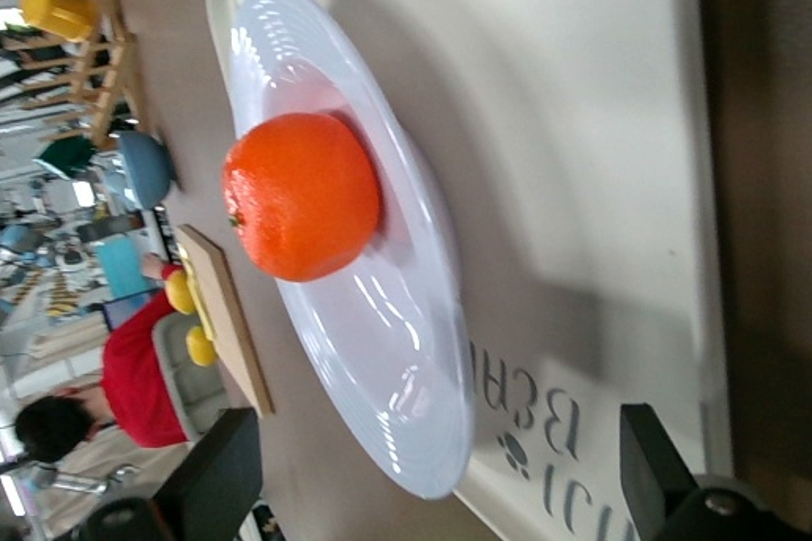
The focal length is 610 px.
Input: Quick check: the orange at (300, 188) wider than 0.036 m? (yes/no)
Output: Yes.
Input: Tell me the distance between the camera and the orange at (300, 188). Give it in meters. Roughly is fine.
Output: 0.23 m.
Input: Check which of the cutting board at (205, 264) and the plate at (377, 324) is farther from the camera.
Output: The cutting board.
